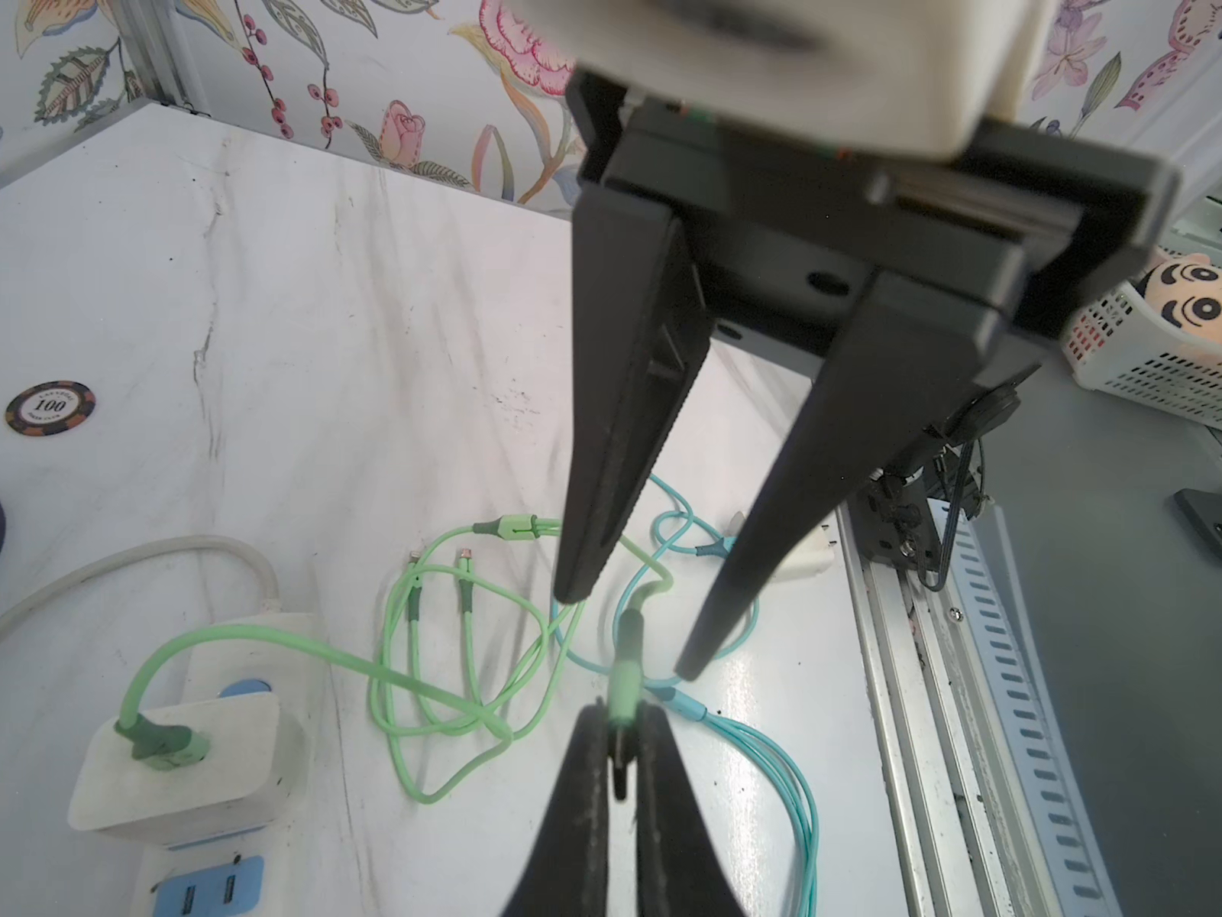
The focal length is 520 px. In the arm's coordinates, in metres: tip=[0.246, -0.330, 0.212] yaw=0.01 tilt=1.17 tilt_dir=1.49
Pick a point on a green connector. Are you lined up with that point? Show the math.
Green connector: at (626, 690)
Spot straight below the gripper: (536, 840)
Offset right in the picture ≈ -0.001 m
Offset up in the picture ≈ 0.007 m
Picture right, in the arm's axes = (cos(yaw), sin(yaw)) = (cos(0.01), sin(0.01)) = (1.000, 0.010)
Picture up, in the arm's axes = (-sin(yaw), cos(yaw)) = (-0.010, 1.000)
Move = offset right × picture right + offset up × picture up = -0.001 × (1.000, 0.010) + 0.007 × (-0.010, 1.000) = (-0.001, 0.007) m
New position = tip + move = (0.246, -0.330) + (-0.001, 0.007) = (0.245, -0.323) m
Length of the move = √((-0.001)² + 0.007²) = 0.007 m
Lined up (within 0.02 m)? 0.007 < 0.02, so yes
